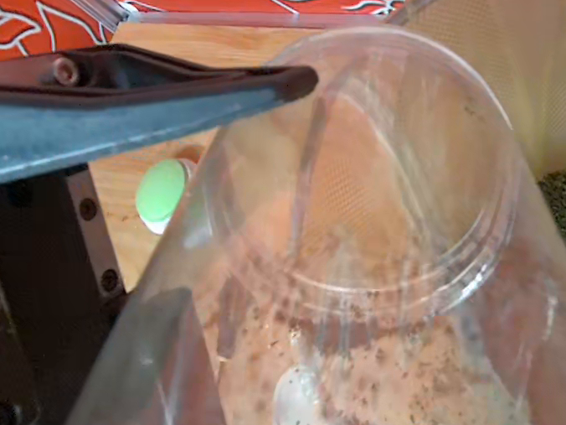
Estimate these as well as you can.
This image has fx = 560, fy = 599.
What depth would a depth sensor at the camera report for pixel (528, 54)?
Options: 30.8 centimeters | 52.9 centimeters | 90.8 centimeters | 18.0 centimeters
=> 30.8 centimeters
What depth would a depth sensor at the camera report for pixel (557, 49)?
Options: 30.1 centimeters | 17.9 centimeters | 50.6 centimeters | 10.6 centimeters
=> 30.1 centimeters
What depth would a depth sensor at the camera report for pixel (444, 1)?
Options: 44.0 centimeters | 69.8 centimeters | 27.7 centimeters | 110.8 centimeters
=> 27.7 centimeters
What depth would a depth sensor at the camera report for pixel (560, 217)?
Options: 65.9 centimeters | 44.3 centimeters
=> 44.3 centimeters
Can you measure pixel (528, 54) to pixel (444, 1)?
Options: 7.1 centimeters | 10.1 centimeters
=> 7.1 centimeters
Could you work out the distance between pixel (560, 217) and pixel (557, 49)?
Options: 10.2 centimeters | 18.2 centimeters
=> 18.2 centimeters
